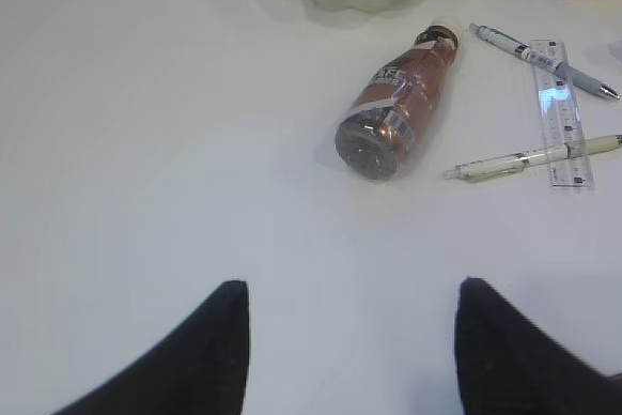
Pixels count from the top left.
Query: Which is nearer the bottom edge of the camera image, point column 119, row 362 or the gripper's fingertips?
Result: Point column 119, row 362
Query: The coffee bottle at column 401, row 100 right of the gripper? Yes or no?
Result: Yes
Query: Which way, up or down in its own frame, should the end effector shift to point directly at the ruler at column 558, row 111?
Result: Down
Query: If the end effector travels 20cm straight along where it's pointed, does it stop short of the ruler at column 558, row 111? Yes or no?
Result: Yes
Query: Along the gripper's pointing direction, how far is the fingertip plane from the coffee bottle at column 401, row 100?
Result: 27.8cm
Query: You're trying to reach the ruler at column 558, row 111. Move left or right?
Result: Right
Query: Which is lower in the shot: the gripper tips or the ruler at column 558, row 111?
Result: The gripper tips
